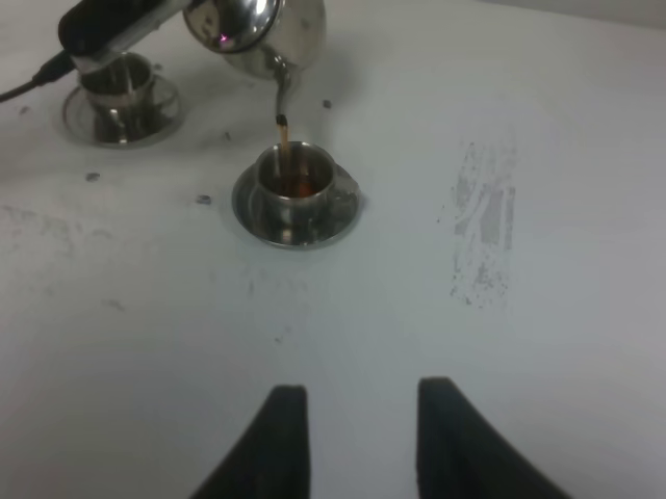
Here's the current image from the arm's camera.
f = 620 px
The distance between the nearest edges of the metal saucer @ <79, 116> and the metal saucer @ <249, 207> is 8.4 cm.
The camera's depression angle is 51°.
